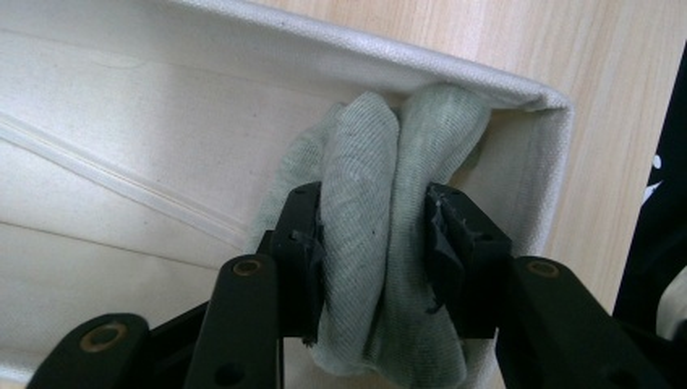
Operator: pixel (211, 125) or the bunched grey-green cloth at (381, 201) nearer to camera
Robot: The bunched grey-green cloth at (381, 201).
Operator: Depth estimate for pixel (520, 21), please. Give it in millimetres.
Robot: 185 millimetres.
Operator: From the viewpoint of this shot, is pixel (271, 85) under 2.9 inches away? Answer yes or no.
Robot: No.
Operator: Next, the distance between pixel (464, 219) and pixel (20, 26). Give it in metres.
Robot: 0.217 metres.
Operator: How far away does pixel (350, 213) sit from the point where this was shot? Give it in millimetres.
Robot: 84 millimetres.
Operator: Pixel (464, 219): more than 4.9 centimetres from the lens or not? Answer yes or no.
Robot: Yes.
